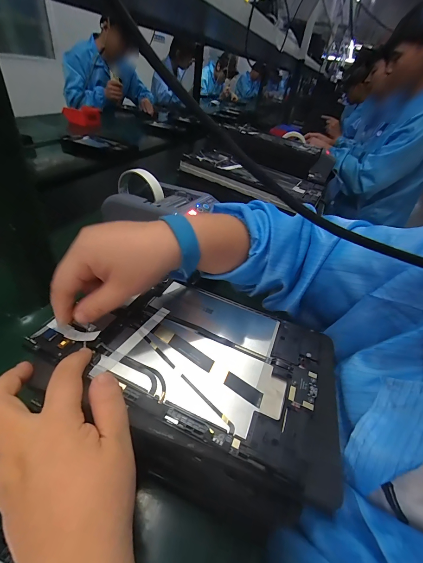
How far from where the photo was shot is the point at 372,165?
0.959m

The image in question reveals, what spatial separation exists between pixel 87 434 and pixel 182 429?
62 mm

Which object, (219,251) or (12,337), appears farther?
(12,337)

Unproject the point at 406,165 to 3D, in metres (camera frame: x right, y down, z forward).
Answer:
(0.679, -0.405, 0.921)

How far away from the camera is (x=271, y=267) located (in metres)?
0.275

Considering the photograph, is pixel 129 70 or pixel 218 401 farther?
pixel 129 70

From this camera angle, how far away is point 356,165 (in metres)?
0.999

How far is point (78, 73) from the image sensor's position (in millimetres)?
1491

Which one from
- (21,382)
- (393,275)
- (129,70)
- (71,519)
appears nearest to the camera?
(71,519)

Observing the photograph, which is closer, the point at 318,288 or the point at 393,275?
the point at 393,275

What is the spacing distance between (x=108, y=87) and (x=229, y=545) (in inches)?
73.88

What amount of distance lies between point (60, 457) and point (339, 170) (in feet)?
3.912

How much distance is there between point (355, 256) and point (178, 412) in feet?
0.686

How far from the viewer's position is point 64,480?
0.144 meters

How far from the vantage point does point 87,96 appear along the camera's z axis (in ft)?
4.904

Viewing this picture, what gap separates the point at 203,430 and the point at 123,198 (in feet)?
1.099

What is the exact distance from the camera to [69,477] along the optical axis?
0.145m

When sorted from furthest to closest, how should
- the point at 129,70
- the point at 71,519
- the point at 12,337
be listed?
the point at 129,70, the point at 12,337, the point at 71,519

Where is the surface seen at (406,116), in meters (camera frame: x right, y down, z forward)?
(0.652, -0.552, 0.883)

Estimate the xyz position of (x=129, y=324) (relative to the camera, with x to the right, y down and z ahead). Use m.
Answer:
(-0.078, 0.041, 0.250)

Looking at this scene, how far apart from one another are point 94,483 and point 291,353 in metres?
0.179

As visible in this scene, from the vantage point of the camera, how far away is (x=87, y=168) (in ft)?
3.095

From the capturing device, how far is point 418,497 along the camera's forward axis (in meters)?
0.161
